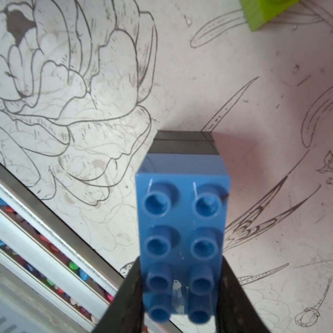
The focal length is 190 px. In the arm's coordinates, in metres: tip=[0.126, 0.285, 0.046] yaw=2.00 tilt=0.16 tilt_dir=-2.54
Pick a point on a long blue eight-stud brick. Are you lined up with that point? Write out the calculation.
Long blue eight-stud brick: pixel (184, 221)
Going straight down, the gripper lands at: (180, 267)
Gap right in the picture ≈ 0.002 m
Gap up in the picture ≈ 0.038 m
Picture right, in the arm's axes = (cos(yaw), sin(yaw)) = (cos(2.00), sin(2.00)) = (-0.416, 0.909)
Picture up, in the arm's axes = (-sin(yaw), cos(yaw)) = (-0.909, -0.416)
Move = gap right · picture right + gap up · picture up = 0.002 · (-0.416, 0.909) + 0.038 · (-0.909, -0.416) = (-0.035, -0.014) m
Goal = tip + move = (0.126, 0.285) + (-0.035, -0.014) = (0.091, 0.271) m
Distance to move = √((-0.035)² + (-0.014)²) = 0.038 m
Lined up (within 0.02 m)? 0.038 ≥ 0.02, so no
